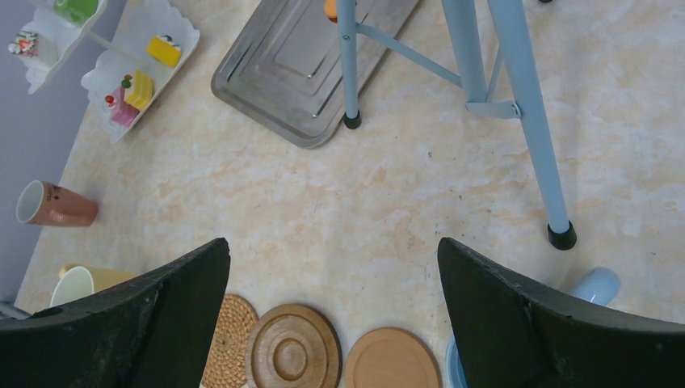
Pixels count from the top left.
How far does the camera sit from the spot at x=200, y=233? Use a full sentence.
Relative to the camera, the spot at x=200, y=233 sits at a depth of 47.9 centimeters.

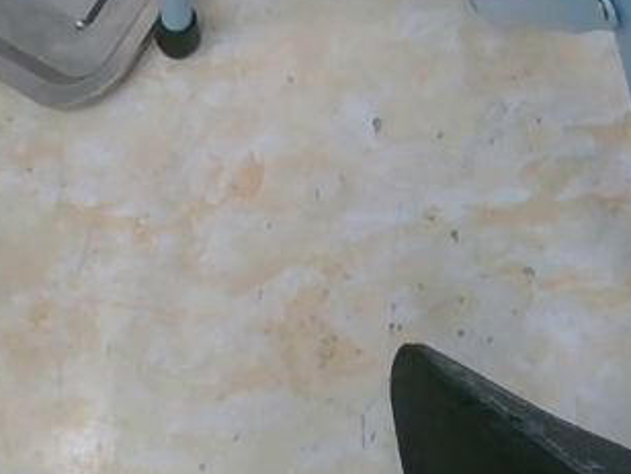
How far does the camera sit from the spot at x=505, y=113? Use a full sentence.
Relative to the camera, the spot at x=505, y=113 sits at a depth of 35.7 centimeters.

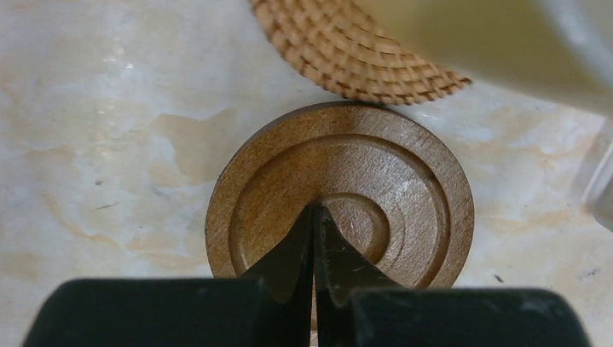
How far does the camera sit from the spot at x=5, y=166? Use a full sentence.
Relative to the camera, the spot at x=5, y=166 sits at a depth of 14.2 centimeters.

